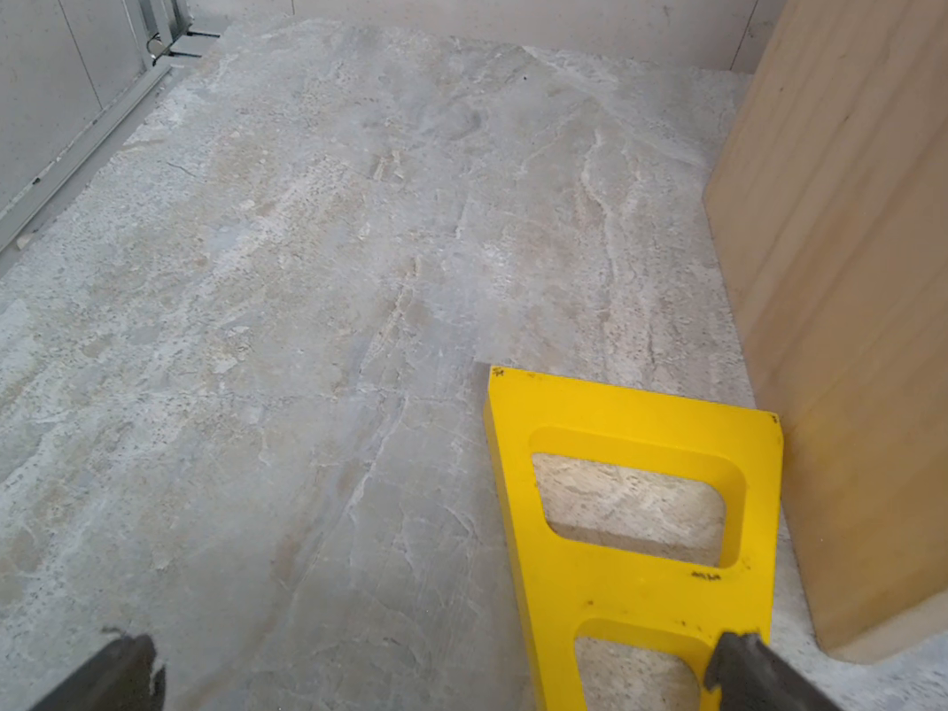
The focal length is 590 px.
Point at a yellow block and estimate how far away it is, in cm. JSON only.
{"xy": [588, 591], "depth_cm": 15.7}
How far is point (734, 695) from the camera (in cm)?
8.4
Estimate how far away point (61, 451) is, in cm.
19.6
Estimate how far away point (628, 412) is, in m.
0.193
